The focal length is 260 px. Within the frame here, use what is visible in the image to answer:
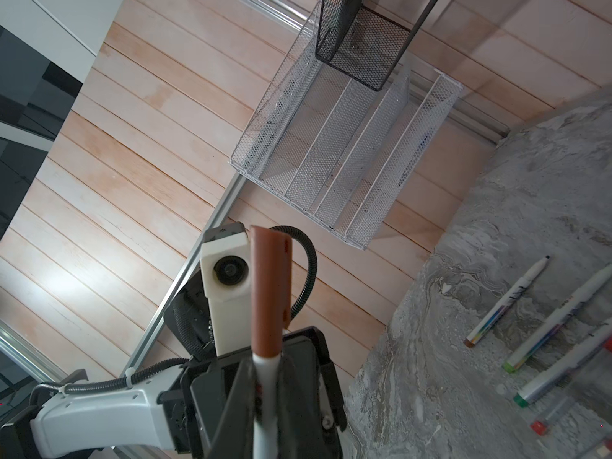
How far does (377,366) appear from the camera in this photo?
52.7 cm

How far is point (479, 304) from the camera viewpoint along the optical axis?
39.2 cm

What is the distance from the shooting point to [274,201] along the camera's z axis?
61.9 centimetres

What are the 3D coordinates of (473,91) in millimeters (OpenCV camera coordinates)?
(331, -260, 572)

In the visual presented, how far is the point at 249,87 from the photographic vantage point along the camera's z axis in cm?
61.6

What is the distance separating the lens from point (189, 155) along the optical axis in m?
0.611

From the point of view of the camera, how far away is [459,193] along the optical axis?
2.032 ft

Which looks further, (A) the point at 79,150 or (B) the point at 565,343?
(A) the point at 79,150

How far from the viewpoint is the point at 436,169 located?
24.47 inches

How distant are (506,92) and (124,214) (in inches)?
34.19

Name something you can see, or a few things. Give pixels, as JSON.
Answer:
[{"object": "cap", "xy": [269, 293]}]

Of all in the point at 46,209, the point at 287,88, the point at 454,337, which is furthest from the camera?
the point at 46,209

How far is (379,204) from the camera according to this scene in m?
0.542

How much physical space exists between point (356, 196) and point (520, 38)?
33.6 centimetres

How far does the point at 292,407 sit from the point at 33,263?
0.904m

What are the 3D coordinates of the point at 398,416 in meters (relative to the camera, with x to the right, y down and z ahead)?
(0.132, 0.255, 0.403)

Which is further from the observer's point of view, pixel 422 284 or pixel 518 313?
pixel 422 284

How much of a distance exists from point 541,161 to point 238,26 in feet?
2.179
